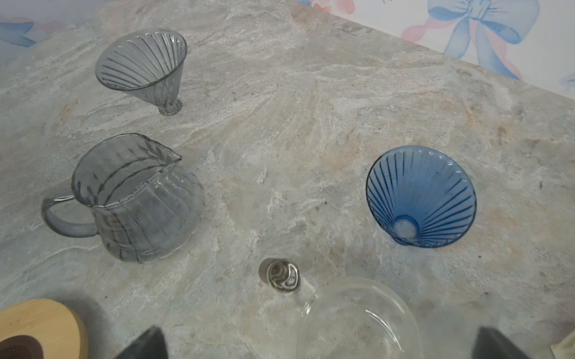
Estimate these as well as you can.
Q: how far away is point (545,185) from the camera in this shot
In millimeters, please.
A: 347 millimeters
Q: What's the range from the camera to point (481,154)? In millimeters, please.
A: 379 millimeters
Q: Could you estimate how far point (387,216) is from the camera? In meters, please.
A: 0.321 meters
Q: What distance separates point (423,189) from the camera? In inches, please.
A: 12.0 inches
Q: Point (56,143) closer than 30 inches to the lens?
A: yep
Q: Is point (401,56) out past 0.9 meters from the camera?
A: nope
